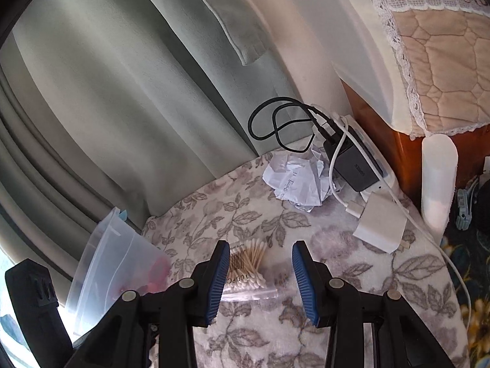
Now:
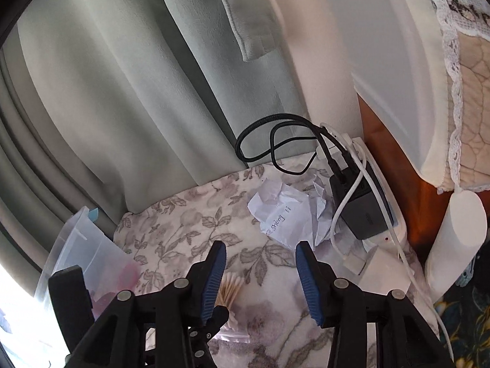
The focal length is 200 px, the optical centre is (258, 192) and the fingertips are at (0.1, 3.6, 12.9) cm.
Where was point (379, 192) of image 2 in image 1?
[363, 149]
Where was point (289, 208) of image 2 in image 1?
[295, 173]
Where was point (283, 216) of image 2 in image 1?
[292, 180]
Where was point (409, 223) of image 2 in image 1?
[399, 174]
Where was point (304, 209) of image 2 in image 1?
[307, 171]
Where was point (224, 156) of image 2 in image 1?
[237, 149]
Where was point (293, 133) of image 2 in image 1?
[291, 118]
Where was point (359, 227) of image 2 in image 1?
[354, 181]
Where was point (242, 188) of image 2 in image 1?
[255, 174]
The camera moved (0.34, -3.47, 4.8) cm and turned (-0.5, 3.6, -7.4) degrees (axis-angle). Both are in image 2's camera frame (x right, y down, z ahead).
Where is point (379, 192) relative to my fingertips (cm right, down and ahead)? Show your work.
In image 1: (363, 149)
Lens distortion: too large to triangulate
Estimated depth ≈ 13.5 cm
Right of the camera ≈ 9.4 cm
Down from the camera ≈ 0.0 cm
From the fingertips = (right, down, depth) - fingertips = (9.4, 0.0, 13.5) - (0.1, 3.6, 12.9) = (9.3, -3.6, 0.6) cm
If I closed now, would that point be between the fingertips? no
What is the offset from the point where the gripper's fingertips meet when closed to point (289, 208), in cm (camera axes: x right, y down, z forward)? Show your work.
In image 1: (295, 173)
Lens distortion: small
With the camera's turn undone = (295, 173) rotated by (0.5, -3.6, 7.4) degrees = (284, 176)
Parallax in y = 176 - 208 = -32 px
Pixels from centre = 176 - 192 = -16 px
Depth = (focal length * move down - pixels from centre * move ahead) / parallax = (200 * (-3.47) - (-16) * 4.8) / (-32) = (-694 - (-76.8)) / (-32) = -617.2 / (-32) = 19.3 cm
Right of the camera = (x - centre x) * depth / focal length = (289 - 258) * 19.3 / 200 = 3.0 cm
Down from the camera = (y - centre y) * depth / focal length = (208 - 192) * 19.3 / 200 = 1.5 cm
From the fingertips = (right, down, depth) - fingertips = (3.0, 1.5, 19.3) - (0.1, 3.6, 12.9) = (2.9, -2.1, 6.4) cm
If I closed now, would that point be between the fingertips? no
